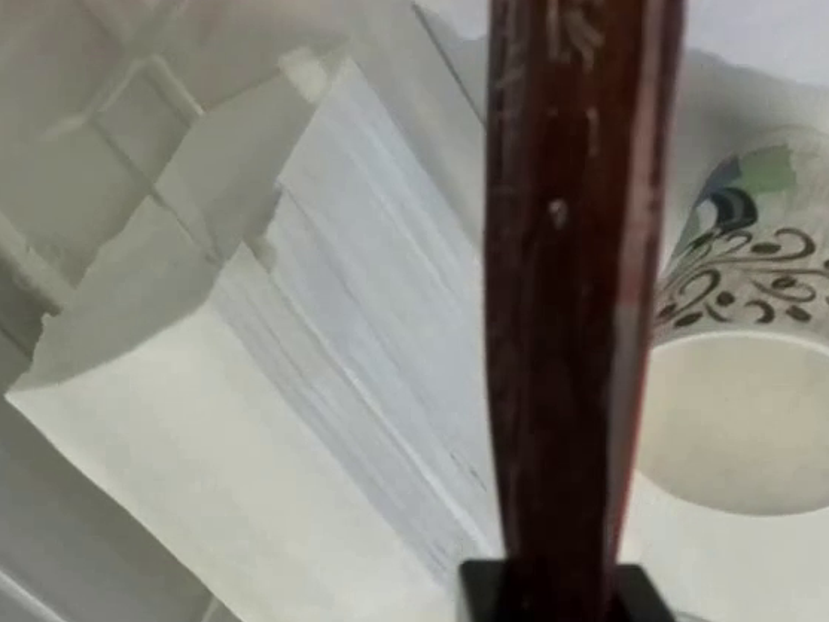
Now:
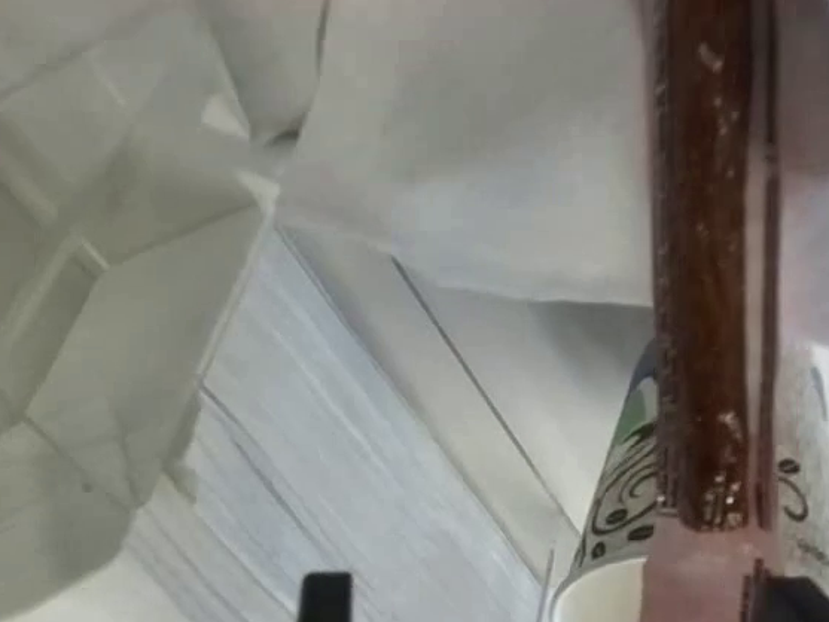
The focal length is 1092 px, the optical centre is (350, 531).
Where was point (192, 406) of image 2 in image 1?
[273, 196]
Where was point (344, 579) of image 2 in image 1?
moved
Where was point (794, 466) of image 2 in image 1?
out of view
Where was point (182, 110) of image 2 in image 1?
out of view
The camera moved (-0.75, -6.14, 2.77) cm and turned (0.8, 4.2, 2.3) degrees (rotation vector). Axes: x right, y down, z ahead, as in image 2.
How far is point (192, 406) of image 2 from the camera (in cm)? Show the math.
In image 1: (273, 196)
Lens distortion: small
Without the rotation = (273, 196) rotated by (-0.8, -4.2, -2.3) degrees = (179, 215)
Parallax in y = 215 − 406 = -191 px
Pixels from centre = 215 − 531 = -316 px
Depth = (focal length × move down − pixels from centre × move ahead) ÷ parallax = (1092 × (-6.14) − (-316) × 2.77) ÷ (-191) = (-6704.88 − (-875.32)) ÷ (-191) = -5829.56 ÷ (-191) = 30.5 cm
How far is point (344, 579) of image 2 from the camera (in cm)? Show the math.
In image 1: it moved, so can't triangulate
Depth by eye ≈ 15.6 cm
